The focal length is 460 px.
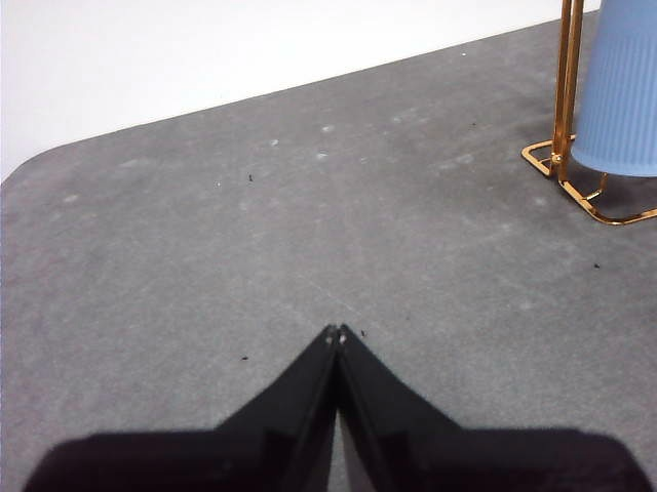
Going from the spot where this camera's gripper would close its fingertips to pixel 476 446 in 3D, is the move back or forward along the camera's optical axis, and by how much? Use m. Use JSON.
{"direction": "back", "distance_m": 0.078}

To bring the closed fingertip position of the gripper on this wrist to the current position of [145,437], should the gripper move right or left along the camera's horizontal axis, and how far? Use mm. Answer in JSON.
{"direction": "left", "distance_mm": 23}

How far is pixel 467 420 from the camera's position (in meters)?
0.219

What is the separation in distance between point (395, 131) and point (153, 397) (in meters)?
0.348

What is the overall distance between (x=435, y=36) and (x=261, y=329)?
0.568m

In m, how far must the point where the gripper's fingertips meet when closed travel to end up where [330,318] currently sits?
0.160

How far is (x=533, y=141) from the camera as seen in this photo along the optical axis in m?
0.414

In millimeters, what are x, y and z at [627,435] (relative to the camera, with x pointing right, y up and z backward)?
(125, -81, -200)

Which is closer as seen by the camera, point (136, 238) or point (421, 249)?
point (421, 249)

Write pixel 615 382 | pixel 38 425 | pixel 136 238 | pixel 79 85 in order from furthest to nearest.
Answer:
pixel 79 85
pixel 136 238
pixel 38 425
pixel 615 382

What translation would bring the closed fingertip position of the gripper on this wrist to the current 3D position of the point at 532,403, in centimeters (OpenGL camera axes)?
(9.2, -4.7, -8.7)

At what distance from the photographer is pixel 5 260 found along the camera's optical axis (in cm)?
43.7

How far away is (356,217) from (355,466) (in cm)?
28.8

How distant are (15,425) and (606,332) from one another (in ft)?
1.095

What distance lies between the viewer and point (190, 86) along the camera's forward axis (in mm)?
664

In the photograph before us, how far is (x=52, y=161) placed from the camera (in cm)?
63.8

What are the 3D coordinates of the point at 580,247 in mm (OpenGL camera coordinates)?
(155, -1, -297)

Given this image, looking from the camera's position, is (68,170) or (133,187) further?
(68,170)

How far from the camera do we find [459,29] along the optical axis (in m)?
0.688

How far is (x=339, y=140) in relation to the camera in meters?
0.501

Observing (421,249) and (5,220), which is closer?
(421,249)

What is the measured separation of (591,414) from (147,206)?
41.5 cm

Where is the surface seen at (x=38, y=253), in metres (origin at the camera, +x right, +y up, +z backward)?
(-0.276, -0.007, -0.435)

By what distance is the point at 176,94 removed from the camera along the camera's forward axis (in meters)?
0.667

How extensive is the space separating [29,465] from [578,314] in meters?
0.307

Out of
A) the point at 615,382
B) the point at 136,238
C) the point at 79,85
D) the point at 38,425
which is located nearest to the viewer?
the point at 615,382

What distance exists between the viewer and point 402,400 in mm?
88
